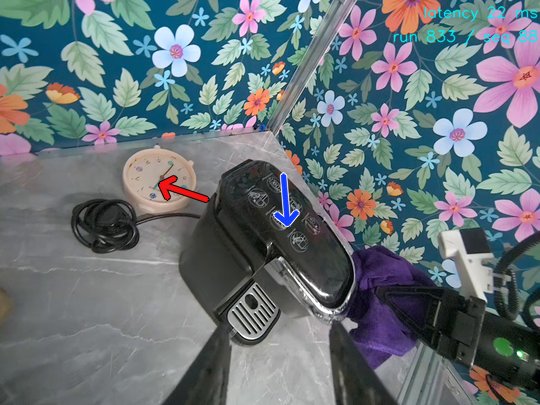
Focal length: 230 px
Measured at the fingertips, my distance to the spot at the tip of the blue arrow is 0.158 metres.
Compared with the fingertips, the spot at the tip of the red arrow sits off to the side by 0.234 metres to the left.
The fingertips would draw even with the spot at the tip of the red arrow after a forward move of 0.339 metres.
